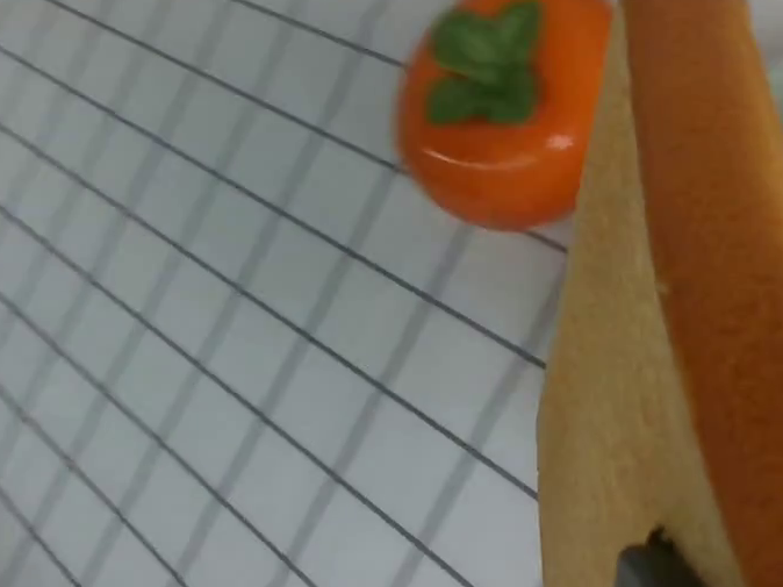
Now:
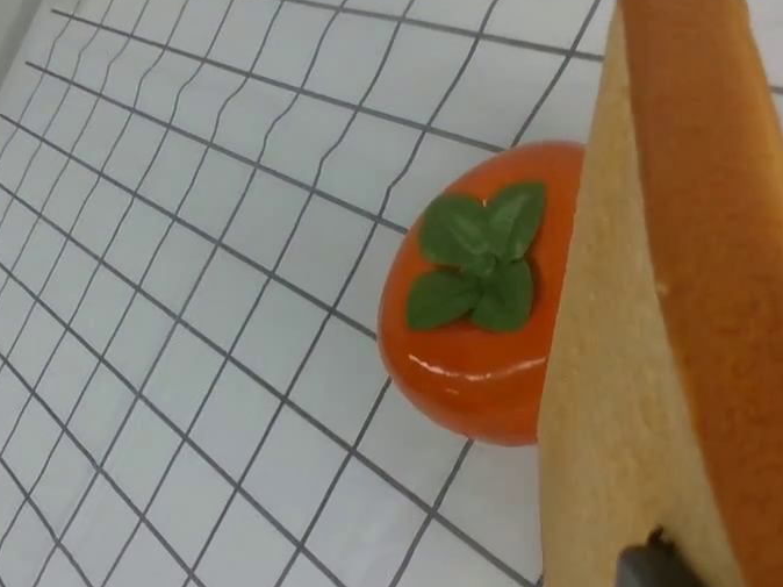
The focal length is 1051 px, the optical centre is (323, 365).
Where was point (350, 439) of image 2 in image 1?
[350, 244]
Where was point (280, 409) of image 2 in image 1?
[277, 221]
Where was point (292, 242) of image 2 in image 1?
[274, 67]
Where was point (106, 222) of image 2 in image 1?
[65, 49]
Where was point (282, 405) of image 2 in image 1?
[279, 217]
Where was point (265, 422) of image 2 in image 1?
[261, 232]
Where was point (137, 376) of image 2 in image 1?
[123, 196]
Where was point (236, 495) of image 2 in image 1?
[237, 295]
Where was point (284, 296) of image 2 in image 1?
[269, 119]
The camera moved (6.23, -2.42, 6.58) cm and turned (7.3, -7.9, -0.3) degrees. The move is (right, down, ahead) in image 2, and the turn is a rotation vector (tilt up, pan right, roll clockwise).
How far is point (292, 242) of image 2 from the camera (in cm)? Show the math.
In image 1: (274, 67)
Lens distortion: small
Corrected for the turn = (274, 67) rotated by (-7.3, 7.9, 0.3) degrees = (420, 207)
Disparity in x = 420 - 292 = 128 px
Pixels from centre = 420 - 323 = 97 px
Depth = (focal length * move right - pixels from centre * move ahead) / disparity = (1051 * 6.23 - 97 * 6.58) / 128 = (6547.73 - 638.26) / 128 = 5909.47 / 128 = 46.2 cm
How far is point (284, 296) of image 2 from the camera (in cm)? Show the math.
In image 1: (269, 119)
Lens distortion: small
Corrected for the turn = (269, 119) rotated by (-7.3, 7.9, 0.3) degrees = (415, 257)
Disparity in x = 415 - 284 = 131 px
Pixels from centre = 415 - 323 = 92 px
Depth = (focal length * move right - pixels from centre * move ahead) / disparity = (1051 * 6.23 - 92 * 6.58) / 131 = (6547.73 - 605.36) / 131 = 5942.37 / 131 = 45.4 cm
